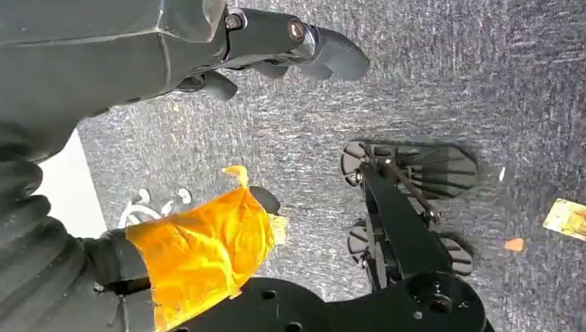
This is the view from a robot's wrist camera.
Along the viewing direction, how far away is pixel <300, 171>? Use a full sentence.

The camera sees pixel <300, 171> at a depth of 30.5 in.

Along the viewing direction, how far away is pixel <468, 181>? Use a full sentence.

The camera sees pixel <468, 181> at a depth of 23.2 in.

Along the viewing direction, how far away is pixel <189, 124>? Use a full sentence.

The camera sees pixel <189, 124> at a depth of 35.2 in.

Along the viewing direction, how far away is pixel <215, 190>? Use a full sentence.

The camera sees pixel <215, 190> at a depth of 36.2 in.

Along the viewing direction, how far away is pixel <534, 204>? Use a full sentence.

The camera sees pixel <534, 204> at a depth of 22.0 in.

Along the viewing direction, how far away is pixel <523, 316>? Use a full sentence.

The camera sees pixel <523, 316> at a depth of 24.8 in.

